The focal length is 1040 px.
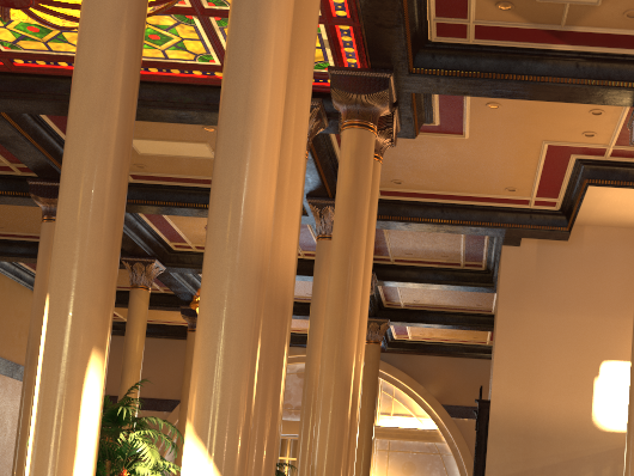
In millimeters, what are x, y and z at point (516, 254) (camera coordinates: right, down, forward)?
(3148, 228, 16529)

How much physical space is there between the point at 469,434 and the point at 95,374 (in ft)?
72.4

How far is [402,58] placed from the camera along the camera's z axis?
1069 cm

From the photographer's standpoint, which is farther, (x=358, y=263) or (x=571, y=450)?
(x=571, y=450)

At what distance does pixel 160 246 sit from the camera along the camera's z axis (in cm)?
1979

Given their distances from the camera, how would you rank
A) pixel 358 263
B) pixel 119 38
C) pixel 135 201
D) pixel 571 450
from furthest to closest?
1. pixel 135 201
2. pixel 571 450
3. pixel 358 263
4. pixel 119 38

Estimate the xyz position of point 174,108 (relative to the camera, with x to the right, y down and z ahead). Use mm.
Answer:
(-1613, -1424, 12717)

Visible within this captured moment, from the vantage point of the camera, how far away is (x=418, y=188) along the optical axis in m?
15.3

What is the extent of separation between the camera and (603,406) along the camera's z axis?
15662 mm

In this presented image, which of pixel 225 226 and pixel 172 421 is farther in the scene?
pixel 172 421

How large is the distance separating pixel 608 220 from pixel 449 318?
24.3 feet

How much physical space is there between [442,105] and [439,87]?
1226 mm

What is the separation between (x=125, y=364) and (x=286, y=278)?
13262 mm

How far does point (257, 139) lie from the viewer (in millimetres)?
5942

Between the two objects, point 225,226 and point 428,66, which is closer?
point 225,226

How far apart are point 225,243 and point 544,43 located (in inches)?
234

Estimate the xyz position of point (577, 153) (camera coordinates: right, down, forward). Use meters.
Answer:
(3.29, -1.09, 13.36)

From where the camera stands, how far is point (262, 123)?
19.6 ft

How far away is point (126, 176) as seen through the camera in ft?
20.1

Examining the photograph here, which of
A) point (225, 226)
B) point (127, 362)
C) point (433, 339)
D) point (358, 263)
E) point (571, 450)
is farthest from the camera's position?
point (433, 339)

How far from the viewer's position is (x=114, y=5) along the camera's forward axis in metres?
6.25

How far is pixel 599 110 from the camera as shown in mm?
12004

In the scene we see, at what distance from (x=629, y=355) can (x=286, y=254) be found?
10623 millimetres
